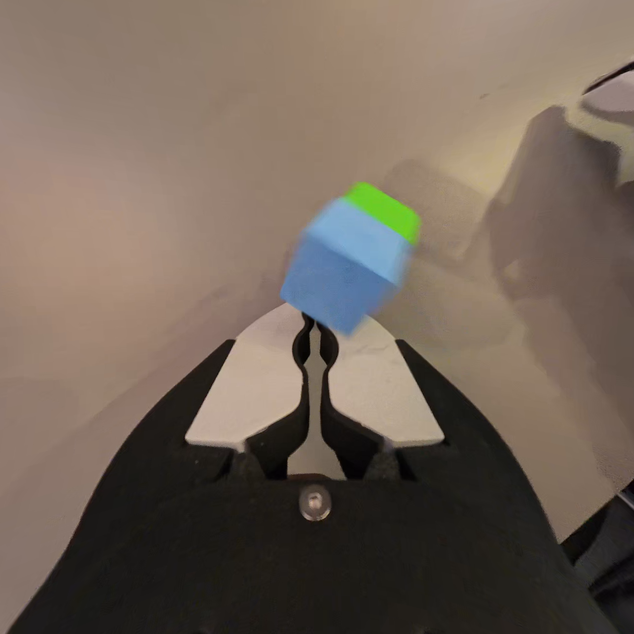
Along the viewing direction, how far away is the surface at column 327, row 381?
about 7.8 cm

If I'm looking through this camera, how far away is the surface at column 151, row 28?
about 13.9 cm

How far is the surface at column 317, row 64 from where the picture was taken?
about 15.2 cm

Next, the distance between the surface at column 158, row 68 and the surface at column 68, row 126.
about 5.6 cm

